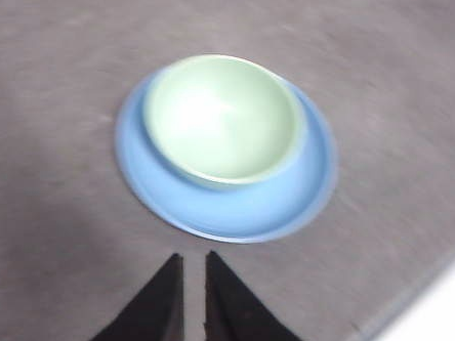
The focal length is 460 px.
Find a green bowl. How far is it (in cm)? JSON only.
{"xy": [224, 119], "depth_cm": 46.1}
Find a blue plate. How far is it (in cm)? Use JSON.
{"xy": [267, 210], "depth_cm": 41.5}
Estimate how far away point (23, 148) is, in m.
0.435
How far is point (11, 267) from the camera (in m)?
0.377
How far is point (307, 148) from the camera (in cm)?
45.2
